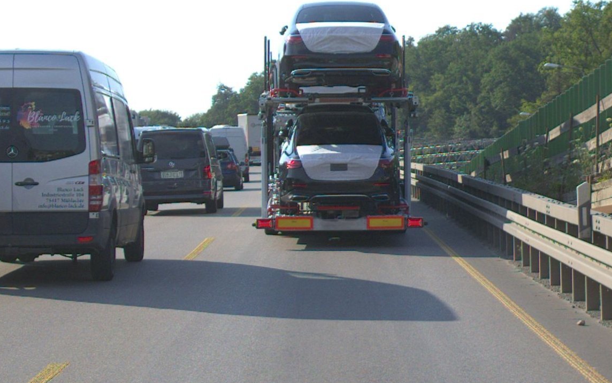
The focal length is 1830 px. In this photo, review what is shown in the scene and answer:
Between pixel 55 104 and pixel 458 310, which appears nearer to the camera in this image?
pixel 458 310

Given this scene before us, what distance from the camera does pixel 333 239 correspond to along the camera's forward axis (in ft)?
97.2

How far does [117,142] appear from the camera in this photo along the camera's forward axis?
67.4 feet

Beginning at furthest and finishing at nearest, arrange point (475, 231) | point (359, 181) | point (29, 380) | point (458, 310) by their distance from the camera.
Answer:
point (475, 231)
point (359, 181)
point (458, 310)
point (29, 380)

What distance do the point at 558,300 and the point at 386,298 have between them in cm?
179

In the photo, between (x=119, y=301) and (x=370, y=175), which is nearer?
(x=119, y=301)

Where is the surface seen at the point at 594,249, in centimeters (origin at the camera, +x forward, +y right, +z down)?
(1753, 276, 56)

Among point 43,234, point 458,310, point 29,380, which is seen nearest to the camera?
point 29,380

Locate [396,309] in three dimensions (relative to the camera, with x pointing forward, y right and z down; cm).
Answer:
(1775, 88, 114)

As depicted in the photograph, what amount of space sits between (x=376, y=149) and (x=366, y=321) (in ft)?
35.2

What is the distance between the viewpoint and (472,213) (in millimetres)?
36293

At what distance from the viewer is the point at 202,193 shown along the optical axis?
1627 inches

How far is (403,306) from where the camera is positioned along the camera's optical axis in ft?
59.4

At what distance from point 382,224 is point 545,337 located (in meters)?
11.9

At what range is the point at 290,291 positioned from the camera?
2001 centimetres

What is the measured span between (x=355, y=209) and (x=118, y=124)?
8507mm

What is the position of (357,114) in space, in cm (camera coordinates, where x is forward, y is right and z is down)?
(2947, 83, -122)

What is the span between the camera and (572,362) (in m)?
13.6

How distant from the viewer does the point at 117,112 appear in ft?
68.9

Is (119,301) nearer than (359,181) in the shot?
Yes

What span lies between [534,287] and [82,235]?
5.00 metres

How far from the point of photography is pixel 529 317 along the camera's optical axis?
1709cm

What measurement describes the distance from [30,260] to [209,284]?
2.03 m
